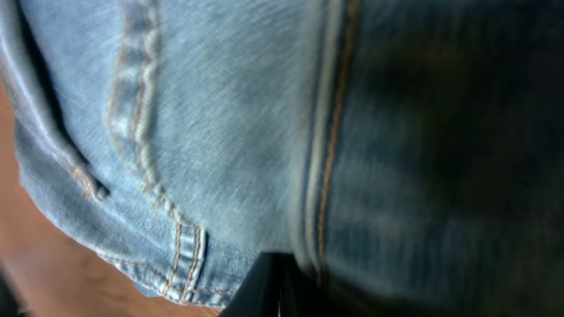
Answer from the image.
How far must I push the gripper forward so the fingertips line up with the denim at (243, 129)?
2.8 cm

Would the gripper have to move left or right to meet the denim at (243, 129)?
left

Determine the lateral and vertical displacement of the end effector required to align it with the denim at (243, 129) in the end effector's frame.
left by 1.3 cm, up by 3.7 cm

